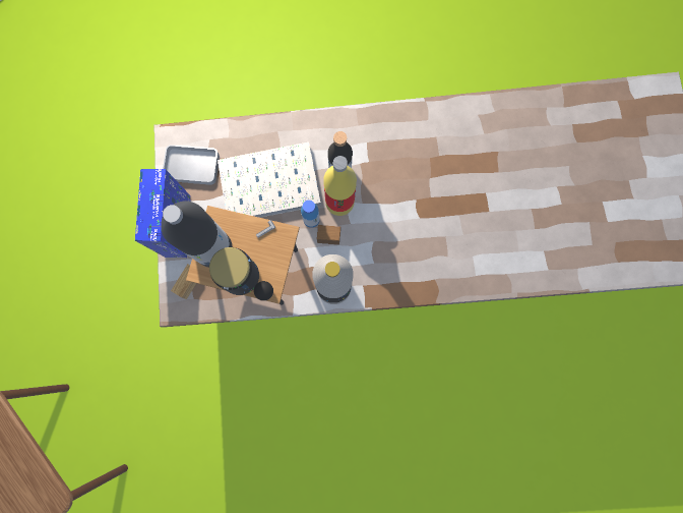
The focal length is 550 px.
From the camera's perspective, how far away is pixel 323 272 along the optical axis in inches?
44.81

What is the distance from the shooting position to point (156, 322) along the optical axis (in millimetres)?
2083

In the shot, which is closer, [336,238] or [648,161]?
[336,238]

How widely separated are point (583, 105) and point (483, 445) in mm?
1195

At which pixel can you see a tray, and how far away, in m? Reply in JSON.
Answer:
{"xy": [191, 164], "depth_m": 1.468}

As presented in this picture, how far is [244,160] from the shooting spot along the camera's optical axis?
144.0 centimetres

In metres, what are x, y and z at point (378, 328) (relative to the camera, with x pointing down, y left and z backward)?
(0.269, -0.138, -2.085)

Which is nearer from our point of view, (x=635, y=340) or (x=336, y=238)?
(x=336, y=238)

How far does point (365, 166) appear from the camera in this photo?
4.828 ft

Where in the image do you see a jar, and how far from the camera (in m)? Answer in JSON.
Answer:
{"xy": [234, 271], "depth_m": 1.078}

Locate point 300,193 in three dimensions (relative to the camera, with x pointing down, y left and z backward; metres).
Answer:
(-0.162, 0.107, -1.424)

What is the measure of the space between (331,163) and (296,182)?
0.132 meters

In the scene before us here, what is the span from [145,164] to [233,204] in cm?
96.1

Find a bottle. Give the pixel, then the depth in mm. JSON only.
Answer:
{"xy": [332, 278], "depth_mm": 1131}

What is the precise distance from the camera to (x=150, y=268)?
6.954ft

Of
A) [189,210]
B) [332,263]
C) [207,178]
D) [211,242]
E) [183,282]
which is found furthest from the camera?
[207,178]

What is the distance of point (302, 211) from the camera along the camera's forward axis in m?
1.341

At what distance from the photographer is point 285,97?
7.367ft

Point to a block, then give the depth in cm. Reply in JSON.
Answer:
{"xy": [328, 234], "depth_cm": 138.4}

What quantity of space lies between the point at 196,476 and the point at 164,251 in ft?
3.425

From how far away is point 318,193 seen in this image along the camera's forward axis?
56.08 inches
